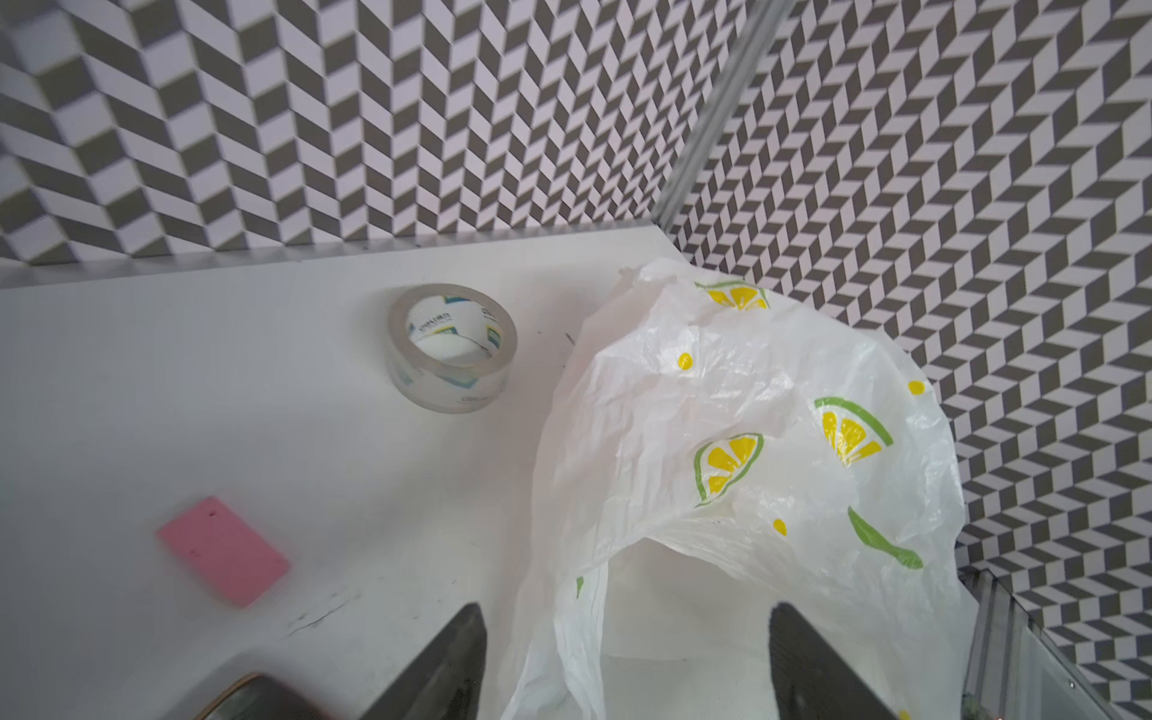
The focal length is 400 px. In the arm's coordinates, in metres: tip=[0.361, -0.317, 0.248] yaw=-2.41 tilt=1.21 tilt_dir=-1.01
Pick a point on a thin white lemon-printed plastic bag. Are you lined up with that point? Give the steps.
Thin white lemon-printed plastic bag: pixel (750, 436)
Spot straight below the gripper: (464, 707)
Error right in the picture ≈ 0.146 m
Error up in the picture ≈ 0.138 m
Picture right, in the arm's axes = (cos(yaw), sin(yaw)) = (cos(-2.41), sin(-2.41)) = (-0.744, -0.668)
Picture up, in the arm's axes = (-sin(yaw), cos(yaw)) = (0.668, -0.744)
Move = error right × picture right + error up × picture up = 0.146 × (-0.744, -0.668) + 0.138 × (0.668, -0.744) = (-0.016, -0.200) m
Goal = tip + move = (0.361, -0.317) + (-0.016, -0.200) = (0.345, -0.517) m
Distance to move = √((-0.016)² + (-0.200)²) = 0.201 m
Lined up (within 0.02 m)? 0.201 ≥ 0.02, so no
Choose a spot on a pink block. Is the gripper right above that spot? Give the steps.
Pink block: pixel (210, 538)
Spot straight below the gripper: (464, 707)
Error right in the picture ≈ -0.162 m
Error up in the picture ≈ 0.071 m
Picture right, in the arm's axes = (cos(yaw), sin(yaw)) = (cos(-2.41), sin(-2.41)) = (-0.744, -0.668)
Picture up, in the arm's axes = (-sin(yaw), cos(yaw)) = (0.668, -0.744)
Move = error right × picture right + error up × picture up = -0.162 × (-0.744, -0.668) + 0.071 × (0.668, -0.744) = (0.168, 0.055) m
Goal = tip + move = (0.361, -0.317) + (0.168, 0.055) = (0.529, -0.262) m
Distance to move = √(0.168² + 0.055²) = 0.177 m
Lined up (within 0.02 m)? 0.177 ≥ 0.02, so no
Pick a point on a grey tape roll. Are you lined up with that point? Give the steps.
Grey tape roll: pixel (450, 328)
Spot straight below the gripper: (464, 707)
Error right in the picture ≈ -0.076 m
Error up in the picture ≈ 0.276 m
Picture right, in the arm's axes = (cos(yaw), sin(yaw)) = (cos(-2.41), sin(-2.41)) = (-0.744, -0.668)
Picture up, in the arm's axes = (-sin(yaw), cos(yaw)) = (0.668, -0.744)
Move = error right × picture right + error up × picture up = -0.076 × (-0.744, -0.668) + 0.276 × (0.668, -0.744) = (0.241, -0.155) m
Goal = tip + move = (0.361, -0.317) + (0.241, -0.155) = (0.602, -0.472) m
Distance to move = √(0.241² + (-0.155)²) = 0.287 m
Lined up (within 0.02 m)? 0.287 ≥ 0.02, so no
